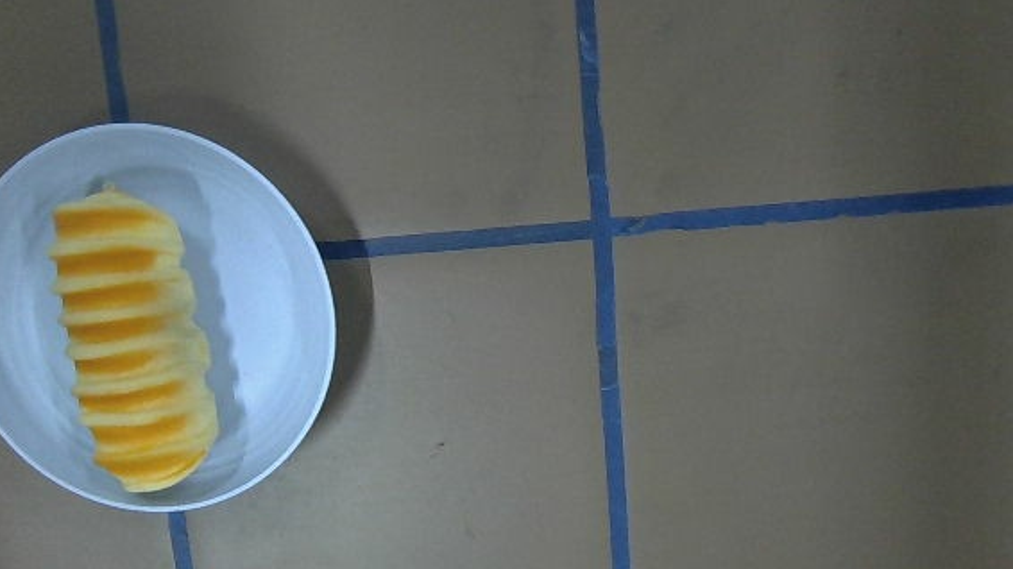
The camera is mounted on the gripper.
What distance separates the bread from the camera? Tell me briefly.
The scene depth at the bread is 409 mm.
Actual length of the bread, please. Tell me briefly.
At full length, the bread measures close to 154 mm.
